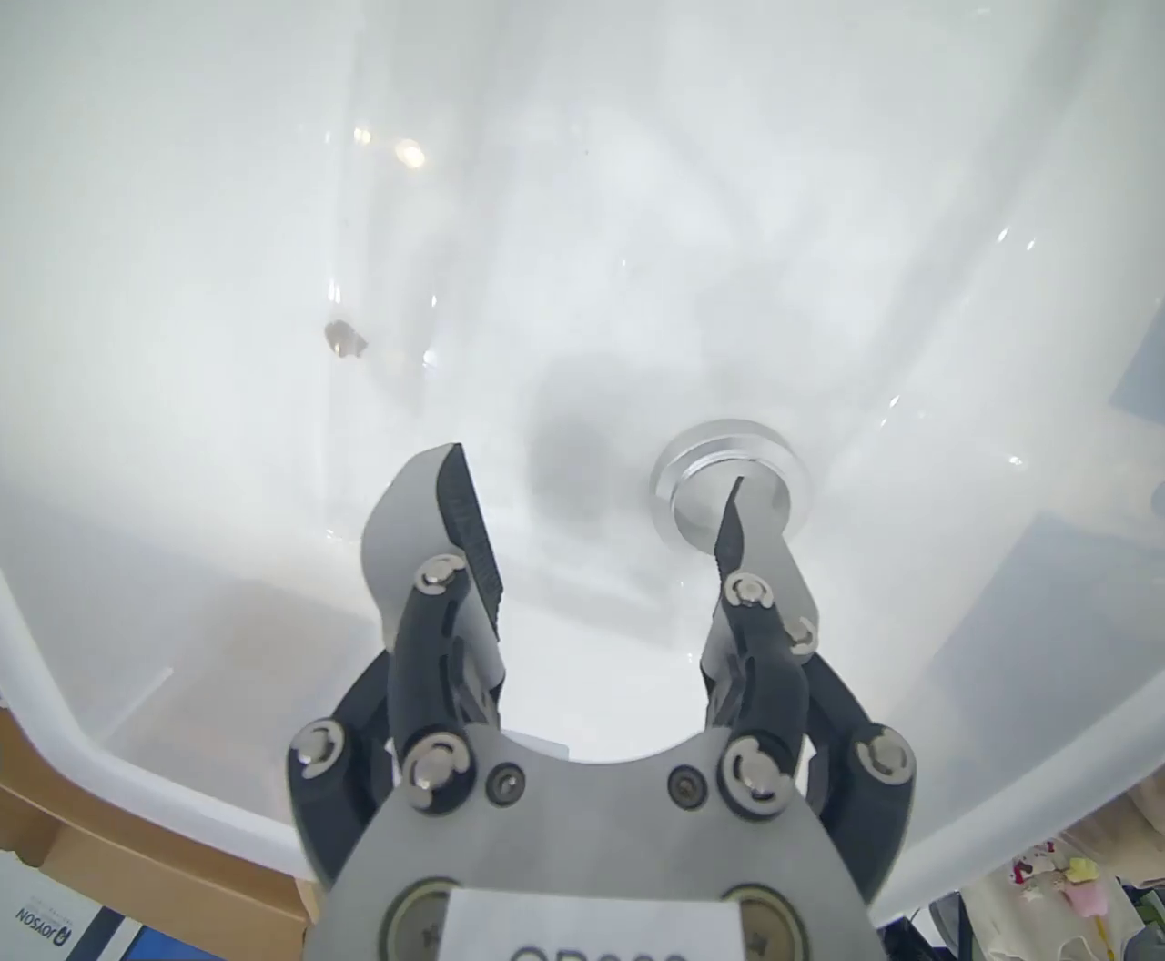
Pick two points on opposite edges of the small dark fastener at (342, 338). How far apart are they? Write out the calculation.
True span ~ 1.4 cm
Endpoints: (327, 323), (360, 356)
Span in pixels = sqrt((360 - 327)**2 + (356 - 323)**2) = 47 px
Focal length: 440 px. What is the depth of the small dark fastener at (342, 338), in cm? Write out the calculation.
Depth = focal length * true span / span in pixels = 440 * 1.4 / 47 = 13.1 cm
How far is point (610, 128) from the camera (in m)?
0.101
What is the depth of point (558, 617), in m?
0.184
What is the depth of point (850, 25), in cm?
8.6
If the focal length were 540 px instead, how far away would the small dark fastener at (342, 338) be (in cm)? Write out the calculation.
Depth = focal length * true span / span in pixels = 540 * 1.4 / 47 = 16.1 cm
